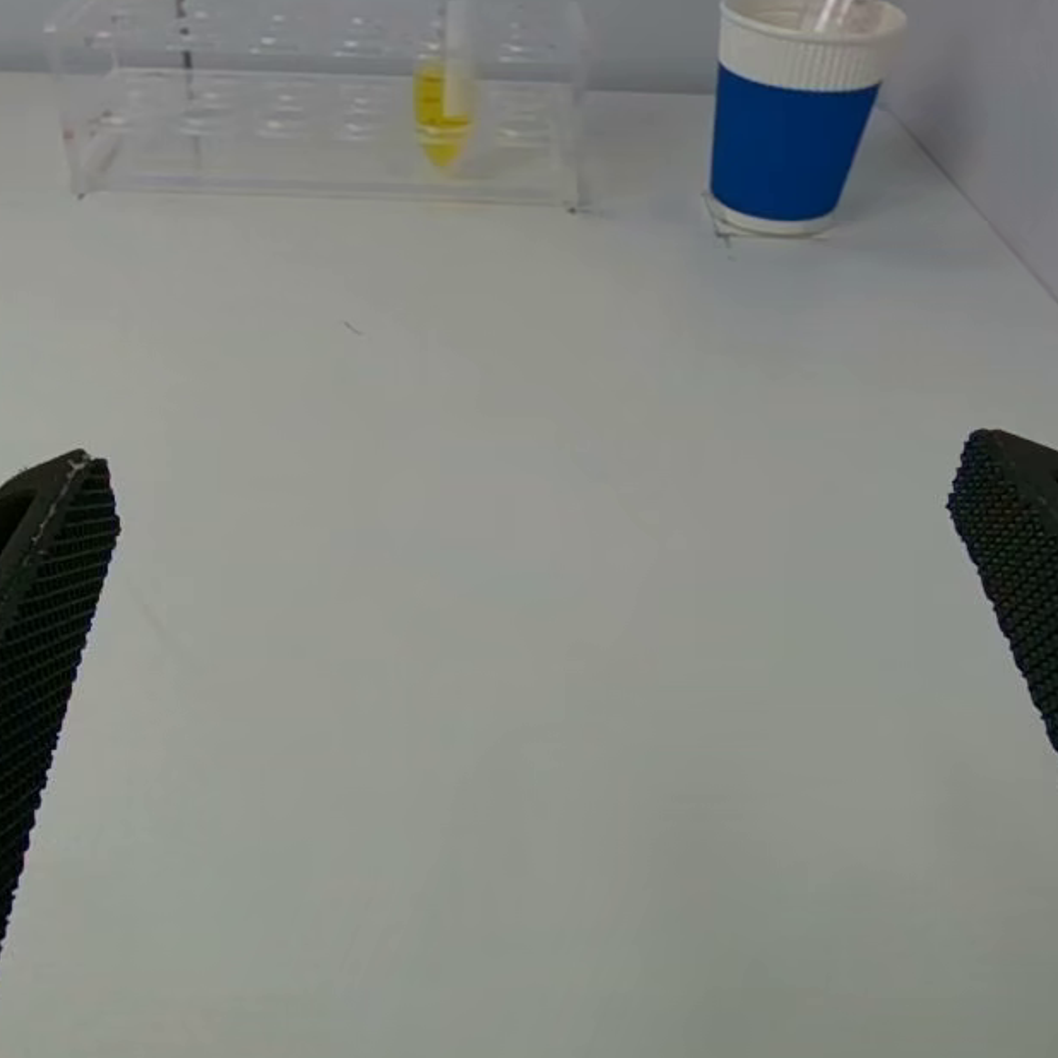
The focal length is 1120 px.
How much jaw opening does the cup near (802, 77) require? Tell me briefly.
6.3 cm wide.

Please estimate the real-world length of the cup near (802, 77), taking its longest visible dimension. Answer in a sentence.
My estimate is 8.8 cm.

